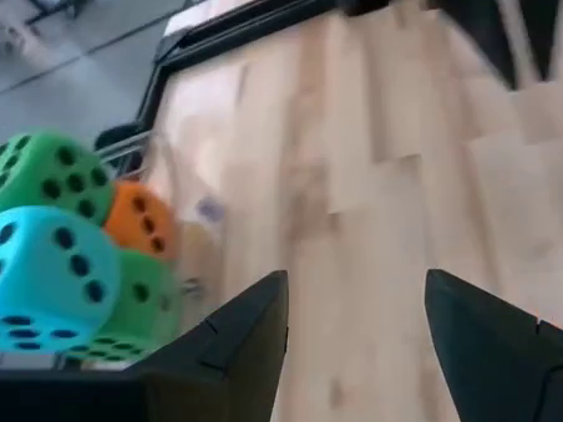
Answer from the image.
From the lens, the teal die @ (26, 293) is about 0.24 meters away.
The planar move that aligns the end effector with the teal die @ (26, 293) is 0.19 meters to the left and 0.07 meters down.
